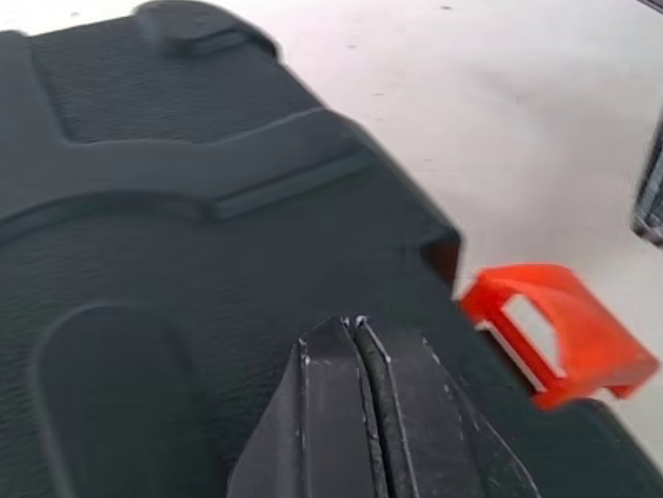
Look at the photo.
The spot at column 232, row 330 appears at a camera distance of 10.5cm.
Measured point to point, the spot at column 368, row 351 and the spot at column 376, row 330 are 0.6cm apart.
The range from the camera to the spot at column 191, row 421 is 9.1cm.
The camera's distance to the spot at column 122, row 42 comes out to 16.1cm.
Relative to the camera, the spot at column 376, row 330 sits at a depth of 8.9cm.
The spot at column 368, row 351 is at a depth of 8.3cm.
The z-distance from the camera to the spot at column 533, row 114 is 24.0cm.
